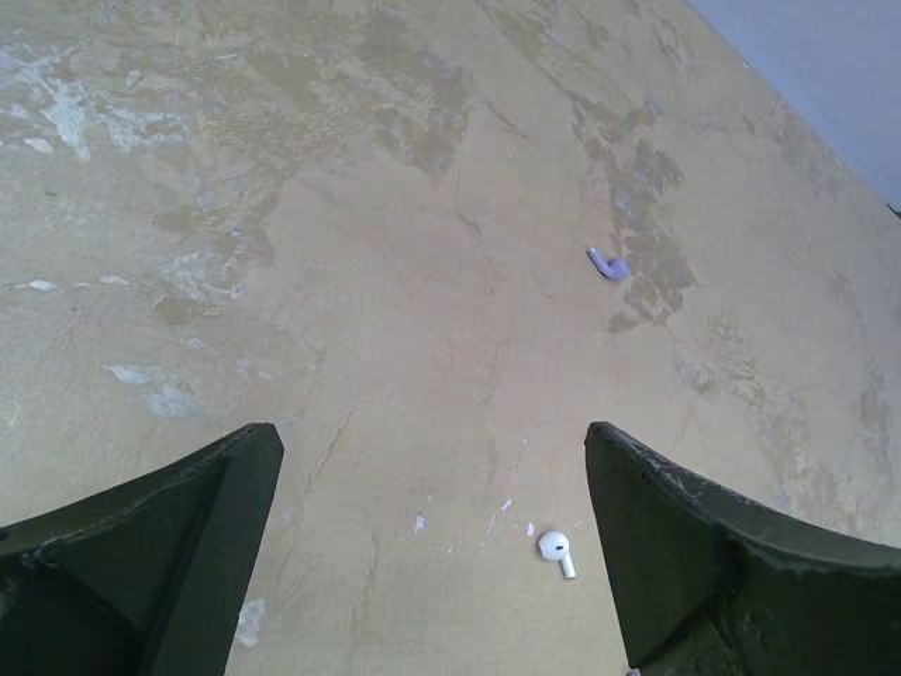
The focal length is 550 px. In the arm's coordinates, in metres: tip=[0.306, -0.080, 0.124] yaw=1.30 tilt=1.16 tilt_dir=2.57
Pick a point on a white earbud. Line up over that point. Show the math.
White earbud: pixel (552, 542)
Going straight down, the gripper lands at: (294, 449)
Error right in the picture: about 0.146 m
Error up in the picture: about -0.048 m
Picture right, in the arm's axes = (cos(yaw), sin(yaw)) = (cos(1.30), sin(1.30)) = (0.267, 0.964)
Picture up, in the arm's axes = (-sin(yaw), cos(yaw)) = (-0.964, 0.267)
Move = error right * picture right + error up * picture up = 0.146 * (0.267, 0.964) + (-0.048) * (-0.964, 0.267) = (0.085, 0.128) m
Goal = tip + move = (0.306, -0.080) + (0.085, 0.128) = (0.391, 0.048) m
Length of the move = sqrt(0.085^2 + 0.128^2) = 0.154 m
Lined up already (within 0.02 m)? 0.154 >= 0.02, so no
